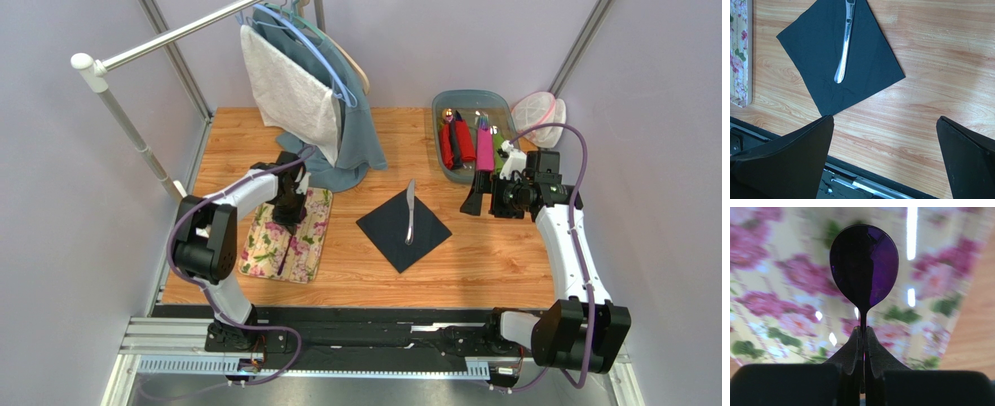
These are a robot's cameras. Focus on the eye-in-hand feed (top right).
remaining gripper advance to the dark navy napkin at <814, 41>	22.1 cm
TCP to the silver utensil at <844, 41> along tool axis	20.0 cm
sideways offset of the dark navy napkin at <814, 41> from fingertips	left by 13.6 cm
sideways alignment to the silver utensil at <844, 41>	left by 7.1 cm
